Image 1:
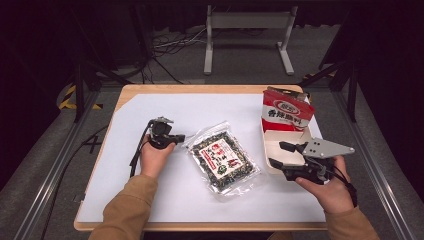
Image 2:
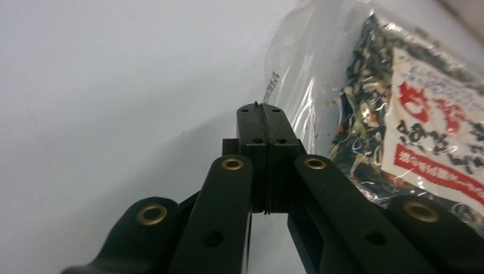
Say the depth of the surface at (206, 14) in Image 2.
15.5 cm
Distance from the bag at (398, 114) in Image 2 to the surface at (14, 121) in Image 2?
18.8 cm
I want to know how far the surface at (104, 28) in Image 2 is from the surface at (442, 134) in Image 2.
19.8 cm
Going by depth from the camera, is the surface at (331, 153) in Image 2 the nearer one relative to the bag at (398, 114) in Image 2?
yes
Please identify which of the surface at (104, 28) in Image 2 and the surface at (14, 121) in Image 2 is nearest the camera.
the surface at (14, 121) in Image 2
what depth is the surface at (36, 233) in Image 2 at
8.8 cm
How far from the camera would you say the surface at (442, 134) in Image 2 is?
14.3 cm
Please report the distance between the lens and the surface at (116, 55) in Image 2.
12.6 cm
